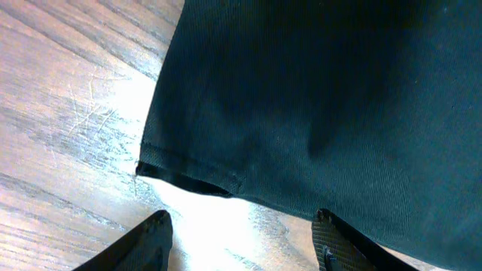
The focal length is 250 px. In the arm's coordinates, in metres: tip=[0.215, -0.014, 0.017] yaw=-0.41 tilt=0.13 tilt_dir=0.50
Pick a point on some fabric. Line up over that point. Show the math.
Fabric: pixel (315, 113)
Where the gripper would land: (237, 188)
Error right in the image ≈ 0.035 m
Error up in the image ≈ 0.037 m
Image right, in the arm's axes = (cos(yaw), sin(yaw)) = (cos(-0.41), sin(-0.41)) = (0.917, -0.399)
Image up, in the arm's axes = (-sin(yaw), cos(yaw)) = (0.399, 0.917)
Move = error right * image right + error up * image up = 0.035 * (0.917, -0.399) + 0.037 * (0.399, 0.917) = (0.047, 0.020) m
Target = tip + move = (0.215, -0.014) + (0.047, 0.020) = (0.262, 0.006) m
Distance to move = sqrt(0.047^2 + 0.020^2) = 0.051 m
Lined up already (within 0.02 m)? 0.051 >= 0.02, so no
